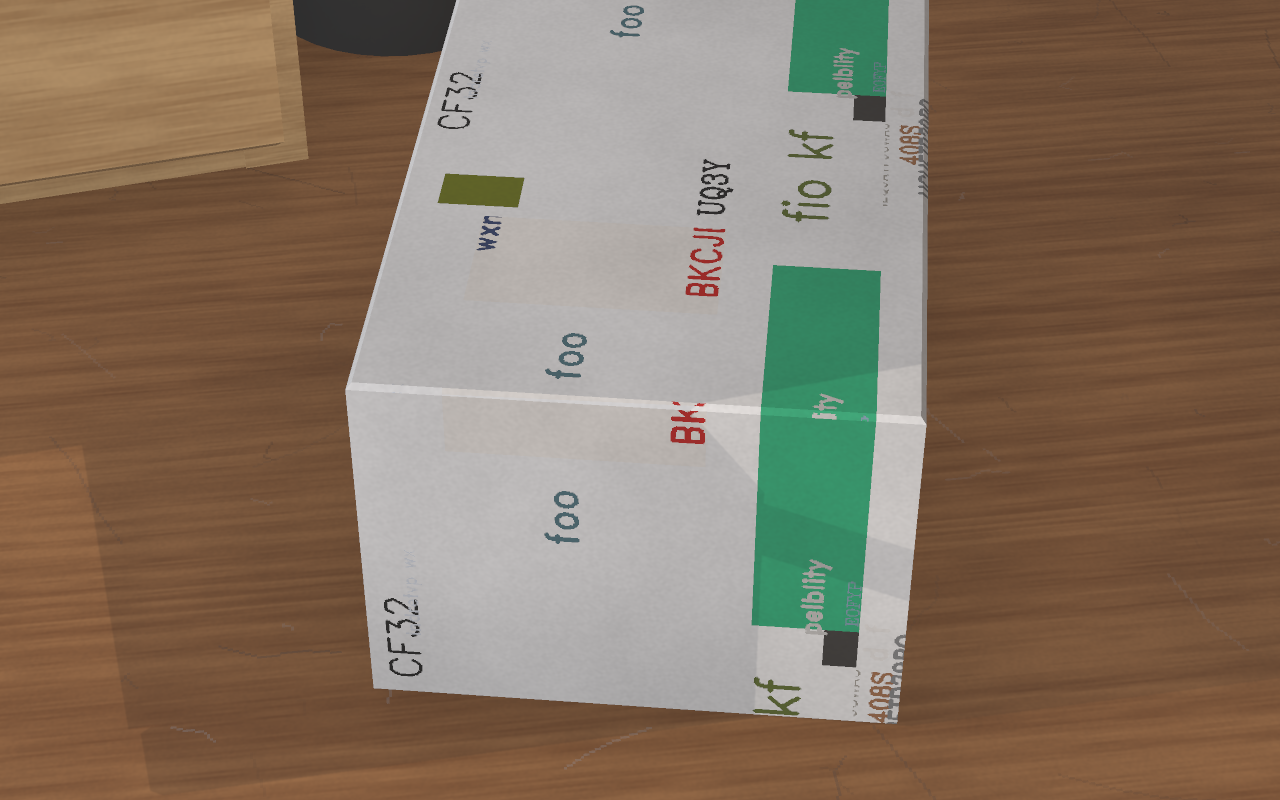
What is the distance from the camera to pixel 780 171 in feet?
1.296

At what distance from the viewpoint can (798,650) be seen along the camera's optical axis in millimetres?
380

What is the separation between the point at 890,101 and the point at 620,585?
0.313 ft

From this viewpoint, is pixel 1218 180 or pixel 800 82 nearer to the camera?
pixel 800 82

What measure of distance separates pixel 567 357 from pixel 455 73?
0.255ft

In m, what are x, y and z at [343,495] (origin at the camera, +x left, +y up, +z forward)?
(0.051, -0.016, 0.429)

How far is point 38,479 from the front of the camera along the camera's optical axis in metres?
0.432

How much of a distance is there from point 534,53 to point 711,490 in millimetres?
98

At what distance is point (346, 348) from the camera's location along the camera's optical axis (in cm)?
46.0

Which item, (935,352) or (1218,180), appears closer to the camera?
(935,352)

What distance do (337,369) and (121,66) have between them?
13.7cm

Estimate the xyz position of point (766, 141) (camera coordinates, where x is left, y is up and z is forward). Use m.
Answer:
(-0.020, 0.041, 0.401)

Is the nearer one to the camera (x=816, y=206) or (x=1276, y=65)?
(x=816, y=206)

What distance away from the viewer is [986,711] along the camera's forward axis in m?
0.391

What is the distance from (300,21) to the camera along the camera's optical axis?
540 mm

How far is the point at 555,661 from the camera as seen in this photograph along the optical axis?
38.6cm

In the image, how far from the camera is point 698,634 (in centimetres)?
37.9
